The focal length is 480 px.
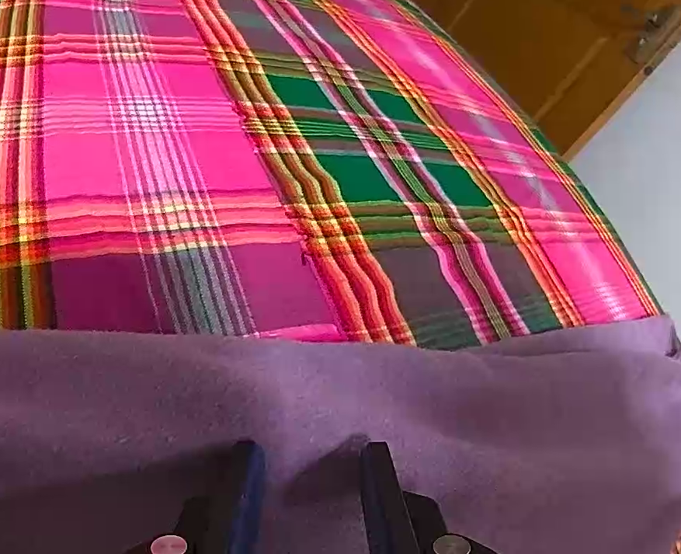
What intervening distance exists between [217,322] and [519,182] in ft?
0.879

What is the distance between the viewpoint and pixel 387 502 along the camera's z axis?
9.0cm

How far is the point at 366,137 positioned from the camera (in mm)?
271

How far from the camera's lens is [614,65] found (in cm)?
93.1

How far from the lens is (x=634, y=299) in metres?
0.330

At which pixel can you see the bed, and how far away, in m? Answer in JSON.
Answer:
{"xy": [166, 147], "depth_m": 0.194}

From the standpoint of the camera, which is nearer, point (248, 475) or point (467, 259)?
point (248, 475)

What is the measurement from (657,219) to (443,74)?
1.006 m

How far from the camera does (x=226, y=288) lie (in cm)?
16.4

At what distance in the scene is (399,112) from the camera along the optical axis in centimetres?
31.7

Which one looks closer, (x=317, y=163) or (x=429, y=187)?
(x=317, y=163)

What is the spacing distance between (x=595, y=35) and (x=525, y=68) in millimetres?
244

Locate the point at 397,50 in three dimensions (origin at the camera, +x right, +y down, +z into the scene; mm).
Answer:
(54, -210, 407)

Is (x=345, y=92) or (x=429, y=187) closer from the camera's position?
(x=429, y=187)

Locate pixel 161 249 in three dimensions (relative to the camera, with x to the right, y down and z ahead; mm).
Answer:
(-63, -11, 162)

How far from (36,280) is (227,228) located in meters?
0.075

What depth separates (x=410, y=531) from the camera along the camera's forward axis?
8.0 centimetres

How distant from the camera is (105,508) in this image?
0.097 metres
